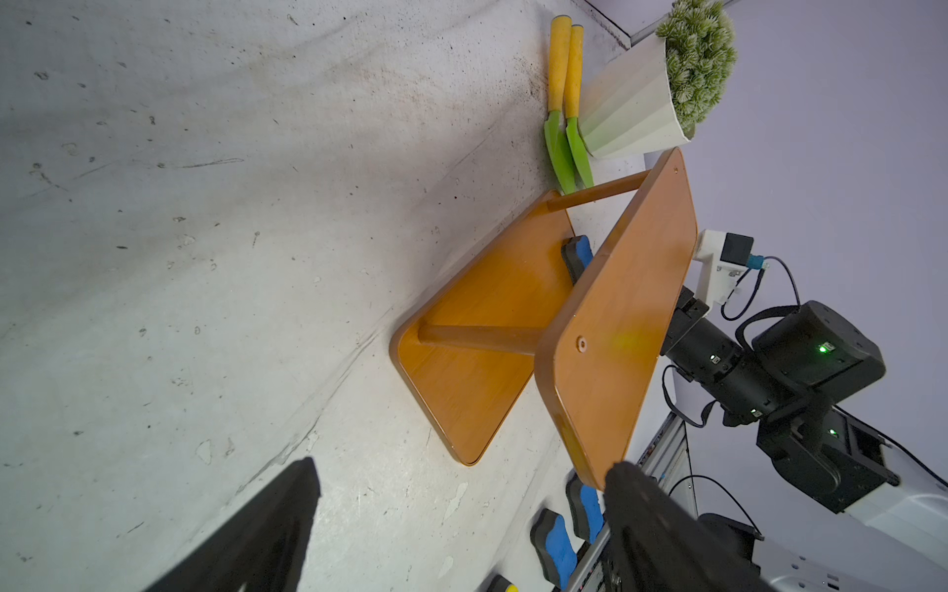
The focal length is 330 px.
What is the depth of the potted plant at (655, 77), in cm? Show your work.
Actual span ≈ 12.3 cm
Edges: (629, 49), (698, 123)
Span in the image = √((698 - 629)² + (123 - 49)²) = 101 px
Distance = focal length × actual span / span in the image = 330 × 12.3 / 101 = 40.2 cm
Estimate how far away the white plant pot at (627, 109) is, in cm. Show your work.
Actual span ≈ 11.2 cm
Edges: (580, 111), (669, 89)
Span in the image = √((669 - 580)² + (111 - 89)²) = 92 px
Distance = focal length × actual span / span in the image = 330 × 11.2 / 92 = 40.2 cm
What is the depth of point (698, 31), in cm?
37.4
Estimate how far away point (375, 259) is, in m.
0.25
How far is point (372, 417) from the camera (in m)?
0.24
